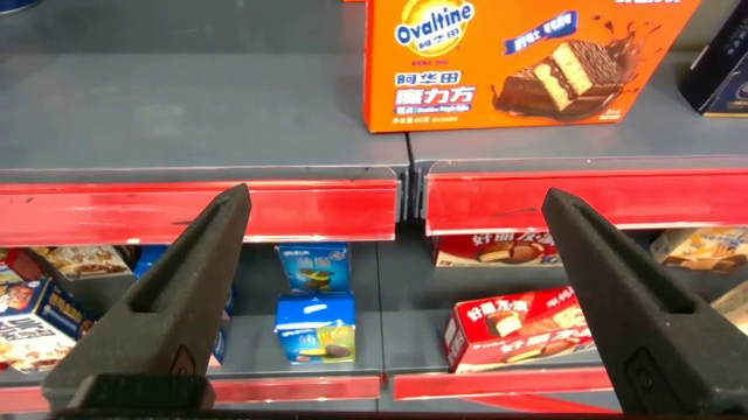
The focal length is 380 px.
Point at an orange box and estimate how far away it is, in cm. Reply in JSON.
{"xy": [526, 58], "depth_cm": 21.7}
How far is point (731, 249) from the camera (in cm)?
58.9
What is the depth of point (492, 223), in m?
0.245
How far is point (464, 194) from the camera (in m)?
0.237
